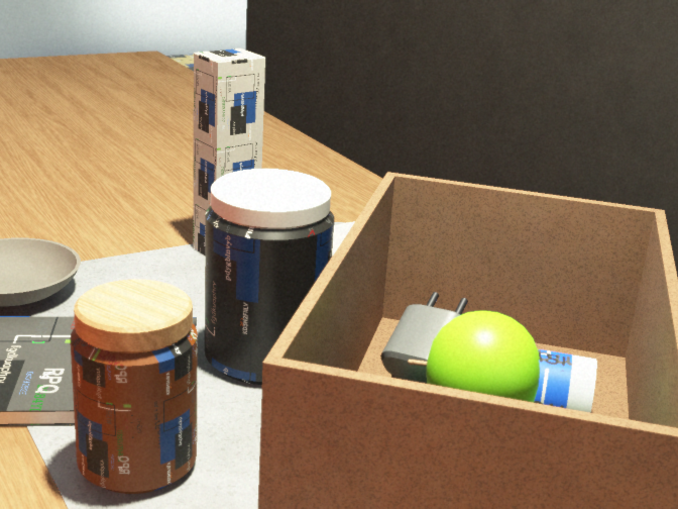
[request] What's the camera's distance to the box near (224, 123), in inches? No need to be exact. Answer in a sentence.
[reply] In camera coordinates, the box near (224, 123) has a depth of 31 inches.
[request] How far is the jar near (260, 263) from where the picture was taken, in inches? No need to be exact. Answer in a sentence.
[reply] The jar near (260, 263) has a depth from the camera of 24 inches.
[request] Estimate depth: the bowl near (8, 271). Report lengths in inches. No need to be exact. Answer in a sentence.
[reply] The image puts the bowl near (8, 271) at a depth of 31 inches.
[request] Find the distance between the spot at pixel (642, 459) and the camera. Report lengths in inches. No need to be exact. Answer in a sentence.
[reply] The z-distance from the camera to the spot at pixel (642, 459) is 17 inches.
[request] How far is the spot at pixel (84, 357) from where the picture was taken, in inches? No need to be exact. Answer in a sentence.
[reply] In camera coordinates, the spot at pixel (84, 357) has a depth of 20 inches.
[request] From the jar near (260, 263), how far is the bowl near (8, 271), in inches? No need to be exact. Answer in a sentence.
[reply] The jar near (260, 263) and the bowl near (8, 271) sit about 11 inches from each other.
[request] how far away is the spot at pixel (329, 120) from the camera in this shot
Report lengths in inches. No need to be exact. Answer in a sentence.
[reply] Judging by eye, the spot at pixel (329, 120) is 59 inches from the camera.
[request] Estimate how far from the lens the spot at pixel (564, 450) is. Report lengths in inches. No need to be exact. Answer in a sentence.
[reply] Relative to the camera, the spot at pixel (564, 450) sits at a depth of 17 inches.
